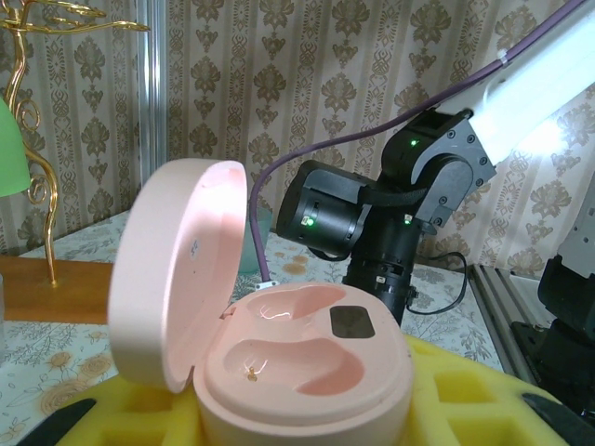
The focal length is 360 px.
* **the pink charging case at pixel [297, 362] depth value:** 62 millimetres
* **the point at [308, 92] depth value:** 712 millimetres
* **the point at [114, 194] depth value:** 755 millimetres
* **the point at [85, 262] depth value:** 521 millimetres
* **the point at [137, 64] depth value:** 742 millimetres
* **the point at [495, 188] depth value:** 683 millimetres
